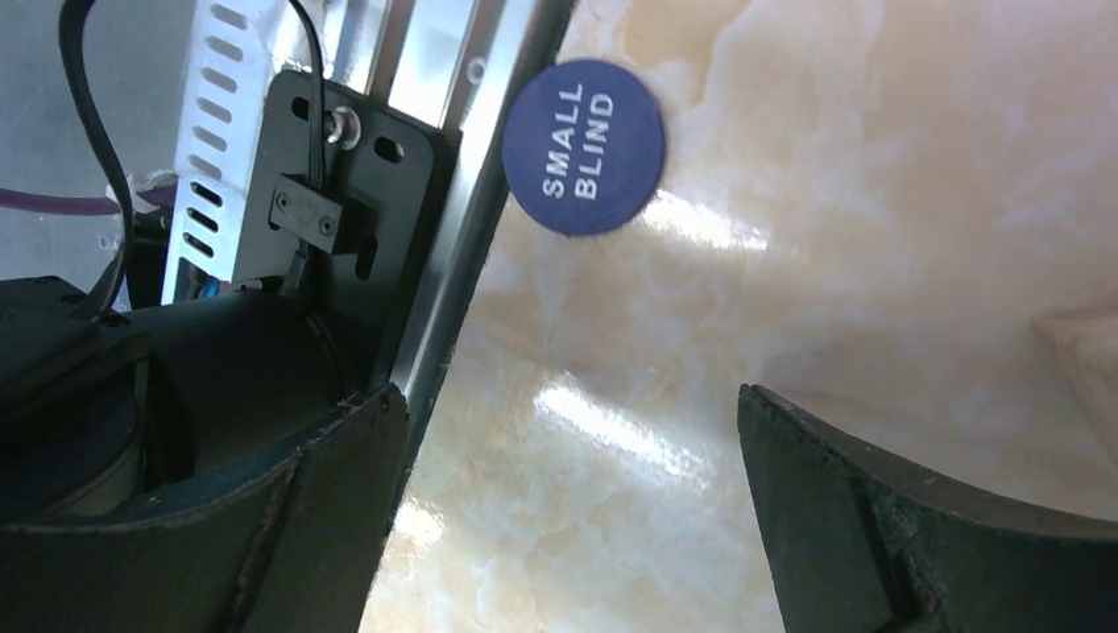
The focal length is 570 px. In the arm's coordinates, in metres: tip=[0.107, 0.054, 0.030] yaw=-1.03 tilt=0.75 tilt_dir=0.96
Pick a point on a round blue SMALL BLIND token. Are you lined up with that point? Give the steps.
Round blue SMALL BLIND token: at (584, 144)
Going straight down, the gripper lands at: (597, 364)
Gap right in the image ≈ -0.004 m
Gap up in the image ≈ 0.064 m
Image right, in the arm's axes = (cos(yaw), sin(yaw)) = (cos(-1.03), sin(-1.03)) = (0.515, -0.857)
Image up, in the arm's axes = (-sin(yaw), cos(yaw)) = (0.857, 0.515)
Move = gap right × image right + gap up × image up = -0.004 × (0.515, -0.857) + 0.064 × (0.857, 0.515) = (0.053, 0.036) m
New position = tip + move = (0.107, 0.054) + (0.053, 0.036) = (0.160, 0.090) m
Distance to move = √(0.053² + 0.036²) = 0.064 m
Lined up (within 0.02 m)? 0.064 ≥ 0.02, so no
